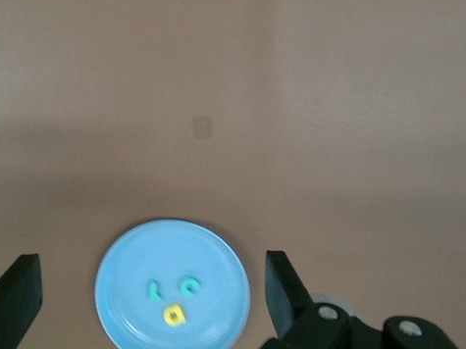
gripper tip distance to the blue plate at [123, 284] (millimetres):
384
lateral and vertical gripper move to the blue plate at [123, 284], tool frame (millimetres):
66 left / 190 down
